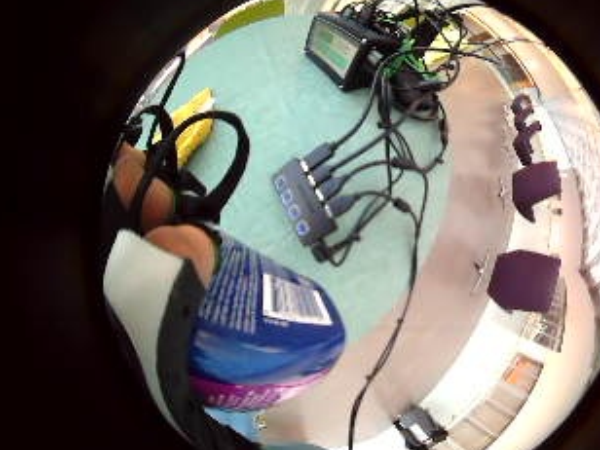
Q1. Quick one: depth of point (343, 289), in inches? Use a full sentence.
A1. The camera is separated from point (343, 289) by 7.1in.

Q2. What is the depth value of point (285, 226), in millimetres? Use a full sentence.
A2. The estimated depth of point (285, 226) from the camera is 179mm.

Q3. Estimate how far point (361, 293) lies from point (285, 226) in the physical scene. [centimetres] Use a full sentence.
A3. In the real scene, point (285, 226) and point (361, 293) are separated by 13.7cm, point to point.

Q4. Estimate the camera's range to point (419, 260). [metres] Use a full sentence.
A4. The camera is separated from point (419, 260) by 0.181m.

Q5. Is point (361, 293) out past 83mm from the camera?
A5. Yes.

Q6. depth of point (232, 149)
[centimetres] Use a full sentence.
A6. Point (232, 149) lies at roughly 17.7cm from the camera.

